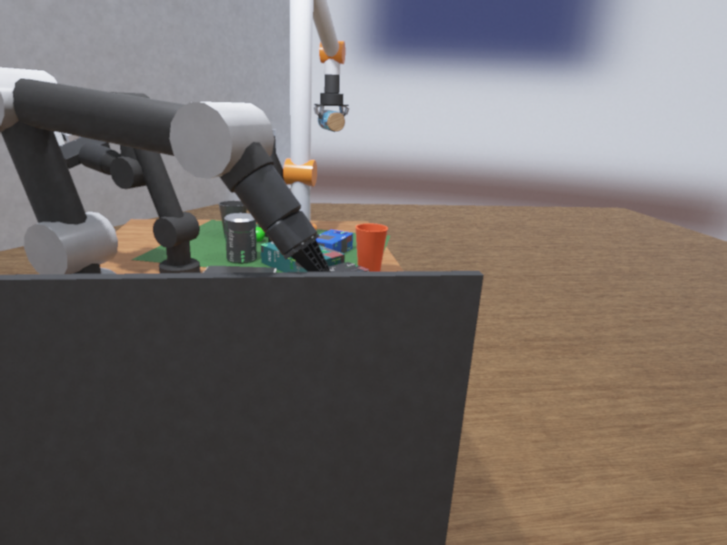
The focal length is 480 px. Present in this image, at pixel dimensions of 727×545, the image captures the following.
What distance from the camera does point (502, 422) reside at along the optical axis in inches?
75.43

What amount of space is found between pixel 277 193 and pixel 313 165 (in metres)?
0.658

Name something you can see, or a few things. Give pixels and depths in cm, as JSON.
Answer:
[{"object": "can", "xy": [241, 238], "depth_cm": 114.9}, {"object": "cup", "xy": [371, 245], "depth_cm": 110.7}, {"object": "jar", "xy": [332, 121], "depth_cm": 169.7}]

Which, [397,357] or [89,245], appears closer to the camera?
[397,357]

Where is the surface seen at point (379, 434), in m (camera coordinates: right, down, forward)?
(0.027, 0.275, 0.818)

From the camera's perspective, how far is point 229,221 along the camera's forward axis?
3.735ft

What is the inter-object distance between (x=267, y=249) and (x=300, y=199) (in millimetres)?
267

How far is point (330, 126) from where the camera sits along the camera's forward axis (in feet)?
5.582

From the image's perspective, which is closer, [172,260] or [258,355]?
[258,355]

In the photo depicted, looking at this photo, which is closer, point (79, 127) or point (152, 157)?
point (79, 127)

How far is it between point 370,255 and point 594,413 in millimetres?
1439

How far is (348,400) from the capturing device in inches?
30.86

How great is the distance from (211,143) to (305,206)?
27.96 inches

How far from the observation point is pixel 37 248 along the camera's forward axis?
34.43 inches

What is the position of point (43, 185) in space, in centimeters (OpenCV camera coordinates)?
(-57.0, -15.4, 85.9)

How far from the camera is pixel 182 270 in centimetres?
102.5

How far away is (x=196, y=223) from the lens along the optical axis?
1.045 m

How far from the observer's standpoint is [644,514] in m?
1.512
